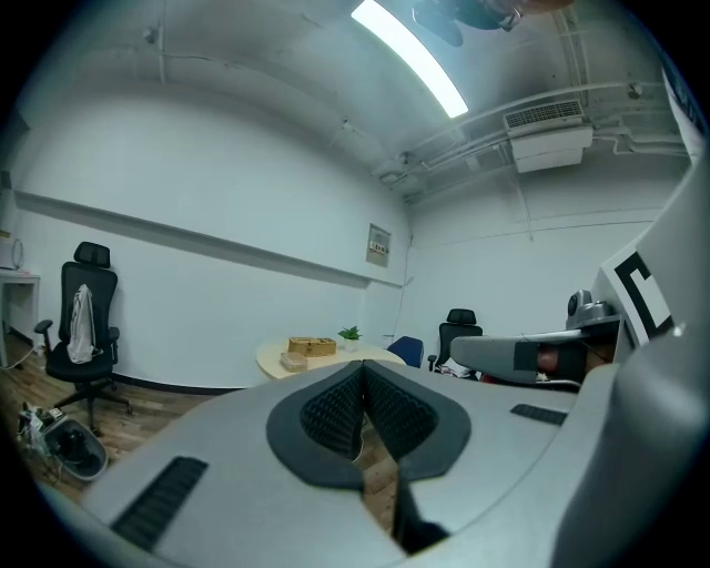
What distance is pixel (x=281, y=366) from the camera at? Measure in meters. About 0.739m.
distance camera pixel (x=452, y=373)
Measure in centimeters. About 145.1cm.
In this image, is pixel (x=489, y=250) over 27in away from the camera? Yes.
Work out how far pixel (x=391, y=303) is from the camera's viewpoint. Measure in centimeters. About 241.7cm.
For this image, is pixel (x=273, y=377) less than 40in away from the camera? Yes.
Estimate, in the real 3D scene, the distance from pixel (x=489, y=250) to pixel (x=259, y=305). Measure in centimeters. About 262.5cm.
